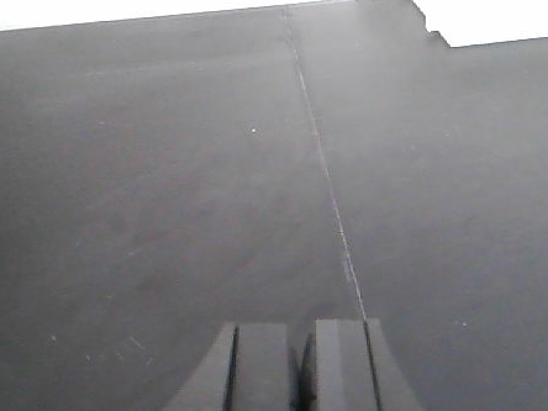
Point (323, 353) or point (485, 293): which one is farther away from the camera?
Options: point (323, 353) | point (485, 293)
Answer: point (485, 293)
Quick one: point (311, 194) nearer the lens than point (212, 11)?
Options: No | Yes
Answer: Yes
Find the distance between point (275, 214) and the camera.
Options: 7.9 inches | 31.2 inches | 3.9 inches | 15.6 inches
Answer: 15.6 inches
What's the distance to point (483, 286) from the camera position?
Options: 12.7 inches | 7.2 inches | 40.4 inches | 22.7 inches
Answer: 12.7 inches
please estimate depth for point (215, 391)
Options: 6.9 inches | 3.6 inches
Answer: 3.6 inches
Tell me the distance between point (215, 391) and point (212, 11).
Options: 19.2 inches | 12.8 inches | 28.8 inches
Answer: 28.8 inches
